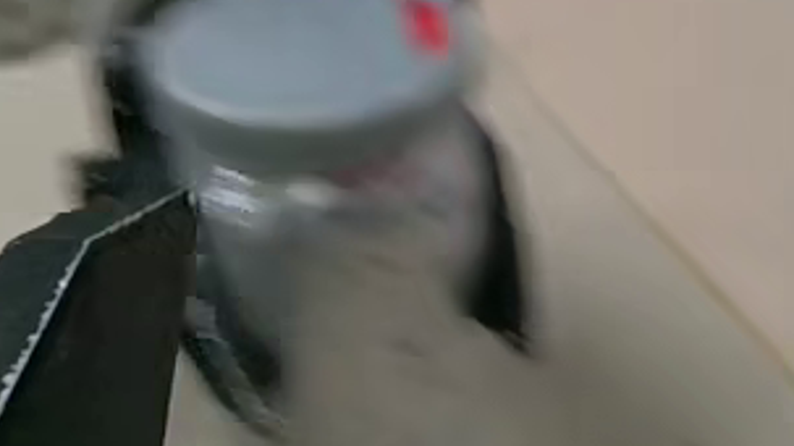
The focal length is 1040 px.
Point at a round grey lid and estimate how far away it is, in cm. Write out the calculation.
Location: (281, 69)
Edge pixels: (150, 96), (469, 38)
Size in pixels = √((469 − 150)² + (96 − 38)²) = 324 px
True size ≈ 4.7 cm
Distance from the camera = focal length × true size / size in pixels = 1040 × 4.7 / 324 = 15.1 cm
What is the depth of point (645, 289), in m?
0.40
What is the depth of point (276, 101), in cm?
14.1
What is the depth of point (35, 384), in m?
0.07
